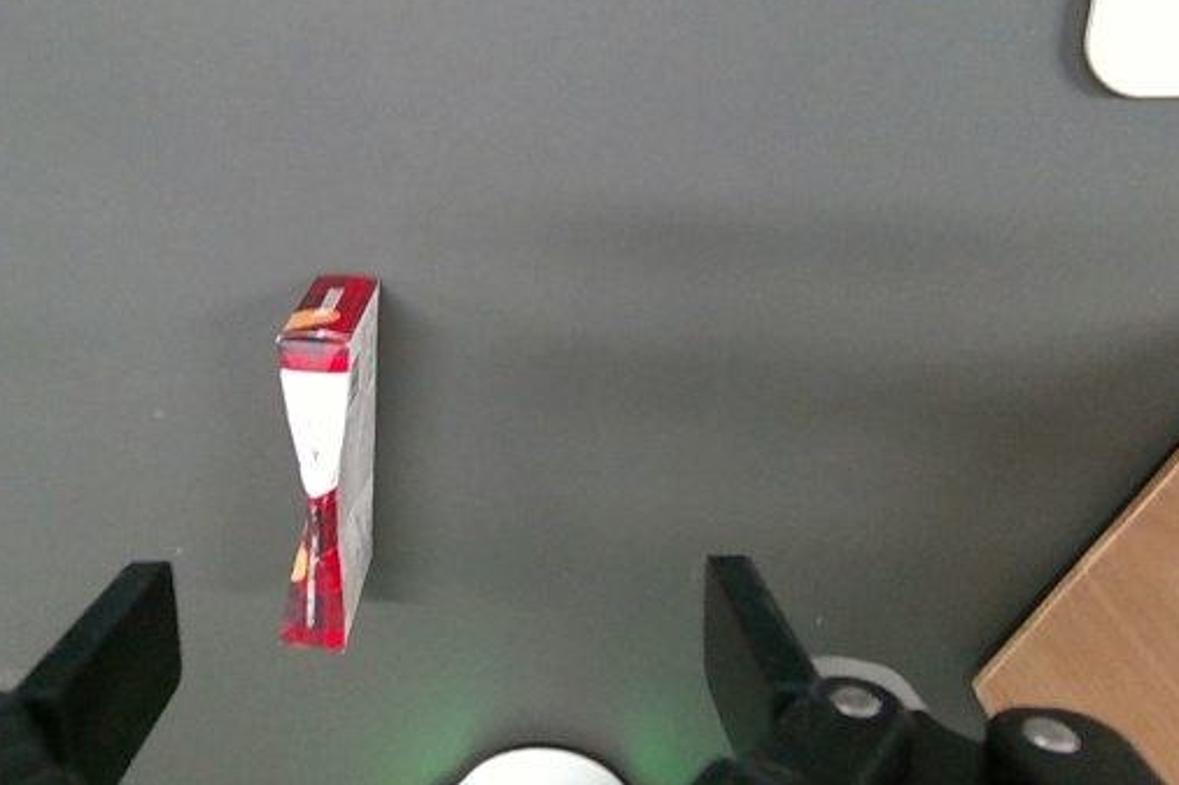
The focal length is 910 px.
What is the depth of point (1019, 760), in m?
0.091
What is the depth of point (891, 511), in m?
0.607
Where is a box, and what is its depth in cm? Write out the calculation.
Position in the image: (329, 460)
Endpoints: (320, 648), (328, 275)
Apparent size = sqrt((328 - 320)^2 + (648 - 275)^2) = 373 px
True size: about 22.9 cm
Distance = focal length * true size / apparent size = 910 * 22.9 / 373 = 55.9 cm
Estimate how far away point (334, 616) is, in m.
0.544
